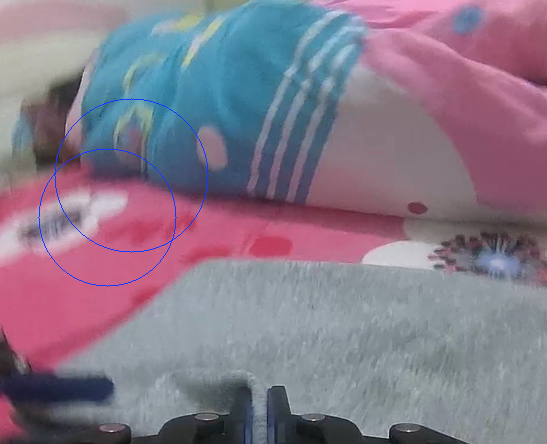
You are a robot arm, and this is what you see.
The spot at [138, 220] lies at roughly 0.59 meters from the camera.
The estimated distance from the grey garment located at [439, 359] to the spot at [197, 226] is 0.38 meters.
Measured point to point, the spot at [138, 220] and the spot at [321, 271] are 0.35 meters apart.
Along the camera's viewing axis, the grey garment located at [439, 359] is 0.22 meters out.
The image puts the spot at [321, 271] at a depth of 0.33 meters.
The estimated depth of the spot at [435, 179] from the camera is 0.42 meters.
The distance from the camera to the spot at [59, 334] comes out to 0.33 meters.
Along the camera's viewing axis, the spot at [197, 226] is 0.55 meters out.
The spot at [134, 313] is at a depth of 0.32 meters.
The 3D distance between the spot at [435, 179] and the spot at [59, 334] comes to 0.38 meters.
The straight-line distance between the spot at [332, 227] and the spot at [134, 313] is 0.25 meters.
